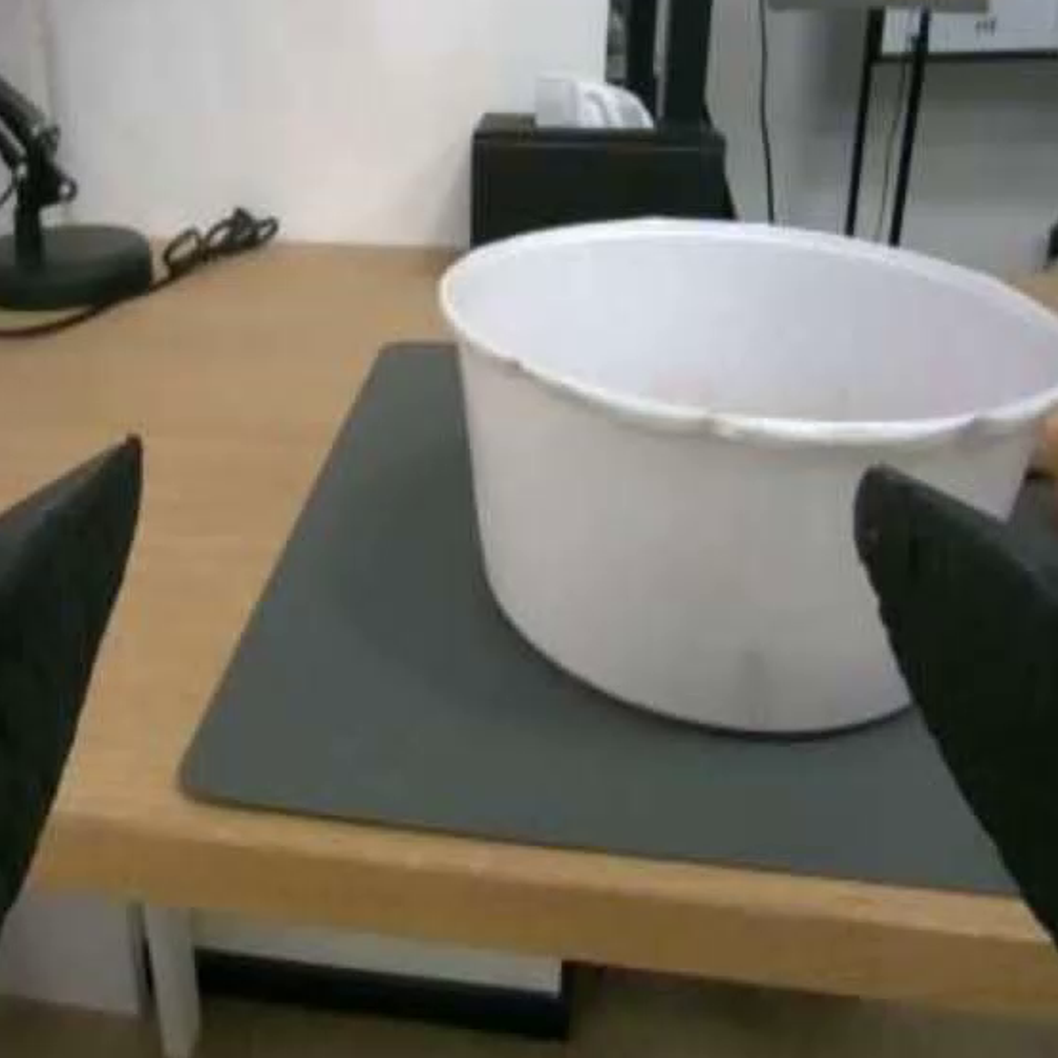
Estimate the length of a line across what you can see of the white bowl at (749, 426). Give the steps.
True span ≈ 21.4 cm
Edges: (707, 722), (778, 229)
Apparent span = √((778 - 707)² + (722 - 229)²) = 498 px
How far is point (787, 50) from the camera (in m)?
2.790
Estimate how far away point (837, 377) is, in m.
0.427
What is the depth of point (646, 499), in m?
0.288
